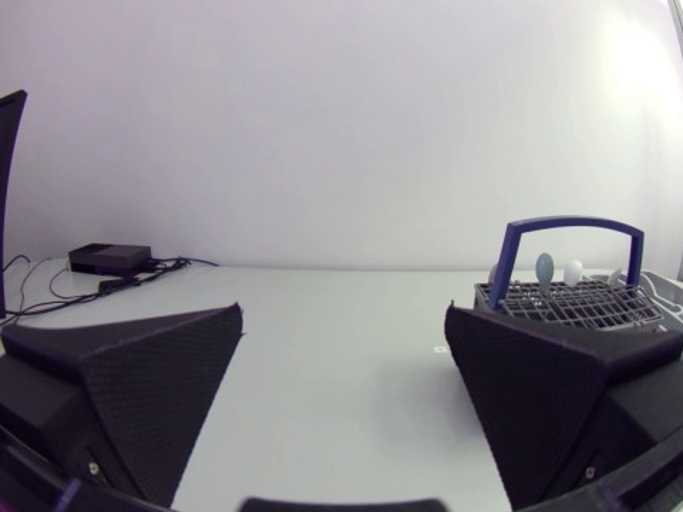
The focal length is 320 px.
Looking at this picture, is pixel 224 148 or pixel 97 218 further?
pixel 97 218

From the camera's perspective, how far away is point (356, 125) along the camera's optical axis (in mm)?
727

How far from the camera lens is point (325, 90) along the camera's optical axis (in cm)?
70.4

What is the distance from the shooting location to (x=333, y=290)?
2.224ft

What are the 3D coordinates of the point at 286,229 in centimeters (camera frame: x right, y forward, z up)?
(-13.7, 79.8, 6.5)

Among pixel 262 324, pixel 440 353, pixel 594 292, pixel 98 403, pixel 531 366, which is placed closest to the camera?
pixel 98 403

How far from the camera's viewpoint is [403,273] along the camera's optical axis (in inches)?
30.83

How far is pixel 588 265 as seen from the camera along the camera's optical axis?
818 millimetres

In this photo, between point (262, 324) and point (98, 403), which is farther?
point (262, 324)

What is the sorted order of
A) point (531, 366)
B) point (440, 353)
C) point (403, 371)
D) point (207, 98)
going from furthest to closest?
point (207, 98) > point (440, 353) > point (403, 371) > point (531, 366)

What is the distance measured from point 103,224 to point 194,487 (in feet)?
2.95

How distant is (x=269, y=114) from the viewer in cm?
72.0

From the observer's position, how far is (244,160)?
0.75 metres

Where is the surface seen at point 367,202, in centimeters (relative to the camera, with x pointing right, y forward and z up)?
(6.4, 77.7, 13.0)

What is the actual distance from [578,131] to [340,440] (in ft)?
3.21

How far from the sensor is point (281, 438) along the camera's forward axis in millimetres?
281

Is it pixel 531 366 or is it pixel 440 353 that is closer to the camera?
pixel 531 366

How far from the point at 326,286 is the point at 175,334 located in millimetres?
635

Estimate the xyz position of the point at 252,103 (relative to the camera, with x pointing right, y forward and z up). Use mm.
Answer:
(-222, 712, 375)

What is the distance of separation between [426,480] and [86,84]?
4.062 ft

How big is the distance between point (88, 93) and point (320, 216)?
0.86 meters

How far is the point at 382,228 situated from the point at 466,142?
0.31m

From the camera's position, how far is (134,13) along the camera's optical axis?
61.9cm
